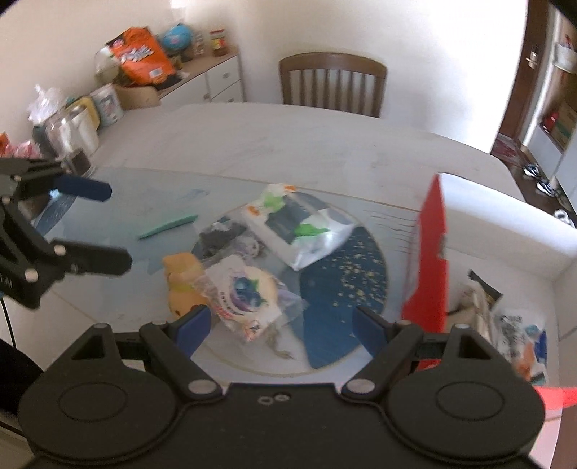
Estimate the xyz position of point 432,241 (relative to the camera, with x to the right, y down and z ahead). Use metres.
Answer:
(0.139, -0.004, 0.223)

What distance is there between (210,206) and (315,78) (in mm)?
944

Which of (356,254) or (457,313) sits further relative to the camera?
(356,254)

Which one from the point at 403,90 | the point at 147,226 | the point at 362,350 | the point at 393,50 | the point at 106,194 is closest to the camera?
the point at 106,194

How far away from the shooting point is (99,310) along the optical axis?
0.282 meters

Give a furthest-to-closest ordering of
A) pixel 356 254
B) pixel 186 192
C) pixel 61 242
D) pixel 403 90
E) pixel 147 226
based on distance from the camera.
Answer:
pixel 403 90 → pixel 186 192 → pixel 147 226 → pixel 356 254 → pixel 61 242

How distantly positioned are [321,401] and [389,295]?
258 mm

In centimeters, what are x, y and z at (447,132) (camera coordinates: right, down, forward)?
(78.9, -54.1, 102.6)

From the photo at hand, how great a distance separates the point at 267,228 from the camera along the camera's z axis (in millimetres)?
327

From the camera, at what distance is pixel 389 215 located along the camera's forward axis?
358 mm

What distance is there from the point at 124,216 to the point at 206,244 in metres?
0.194

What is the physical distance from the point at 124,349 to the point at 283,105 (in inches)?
25.43

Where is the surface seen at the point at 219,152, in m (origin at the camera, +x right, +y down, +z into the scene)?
(-0.120, -0.178, 0.480)

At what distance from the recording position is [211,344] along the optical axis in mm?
258

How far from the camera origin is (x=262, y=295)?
0.249 m

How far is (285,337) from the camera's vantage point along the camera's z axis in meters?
0.261

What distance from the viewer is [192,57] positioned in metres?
1.039

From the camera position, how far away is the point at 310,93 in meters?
1.063

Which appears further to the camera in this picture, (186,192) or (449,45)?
(449,45)

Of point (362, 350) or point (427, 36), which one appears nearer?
point (362, 350)

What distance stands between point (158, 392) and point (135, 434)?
0.014m

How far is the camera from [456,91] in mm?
856

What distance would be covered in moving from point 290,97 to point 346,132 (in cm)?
70.0
